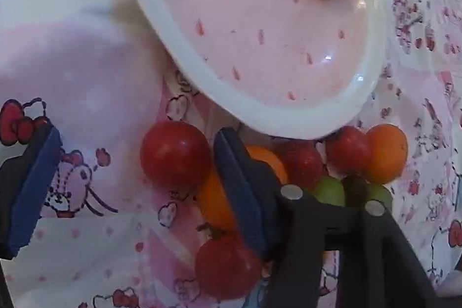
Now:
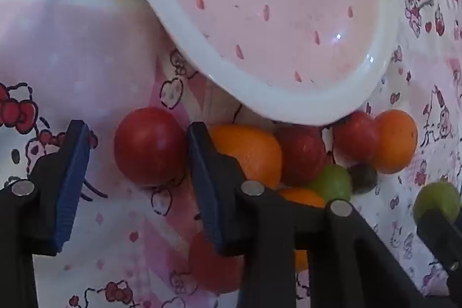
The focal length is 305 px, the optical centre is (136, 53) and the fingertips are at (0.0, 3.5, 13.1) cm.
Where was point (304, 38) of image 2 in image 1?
[297, 59]
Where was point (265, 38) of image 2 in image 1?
[260, 61]
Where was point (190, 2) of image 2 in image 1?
[190, 28]
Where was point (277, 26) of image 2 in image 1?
[272, 49]
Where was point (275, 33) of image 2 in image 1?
[269, 55]
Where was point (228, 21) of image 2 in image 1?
[226, 45]
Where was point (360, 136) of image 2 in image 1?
[351, 150]
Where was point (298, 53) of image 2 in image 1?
[291, 73]
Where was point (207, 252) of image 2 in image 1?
[214, 261]
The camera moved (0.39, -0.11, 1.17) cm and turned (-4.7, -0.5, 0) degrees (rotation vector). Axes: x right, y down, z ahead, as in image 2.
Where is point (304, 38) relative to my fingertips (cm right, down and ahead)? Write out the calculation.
Same point in image 1: (297, 59)
Lens distortion: too large to triangulate
Estimated depth ≈ 15.7 cm
Right of the camera ≈ 9.7 cm
Down from the camera ≈ -0.9 cm
From the fingertips = (right, down, depth) - fingertips = (9.7, -0.9, 15.7) - (0.0, 3.5, 13.1) = (9.7, -4.4, 2.6) cm
Between the fingers? no
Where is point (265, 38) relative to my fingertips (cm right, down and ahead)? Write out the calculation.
Same point in image 1: (260, 61)
Lens distortion: small
Corrected for the turn = (260, 61) rotated by (4.7, 0.5, 0) degrees = (263, 36)
Disparity in x = 263 - 265 = -2 px, too small to triangulate
Estimated depth ≈ 14.9 cm
Right of the camera ≈ 6.7 cm
Down from the camera ≈ -0.8 cm
From the fingertips = (right, down, depth) - fingertips = (6.7, -0.8, 14.9) - (0.0, 3.5, 13.1) = (6.7, -4.3, 1.8) cm
Between the fingers? no
